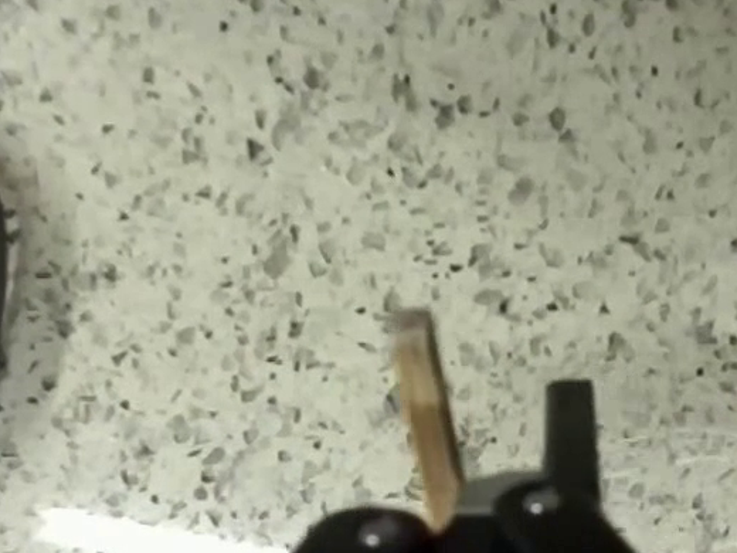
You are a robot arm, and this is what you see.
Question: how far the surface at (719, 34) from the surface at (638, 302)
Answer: 5.7 cm

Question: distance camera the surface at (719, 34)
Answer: 20.2 cm

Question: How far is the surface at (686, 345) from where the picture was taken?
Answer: 21.2 cm

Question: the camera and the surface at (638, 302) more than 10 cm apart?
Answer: yes

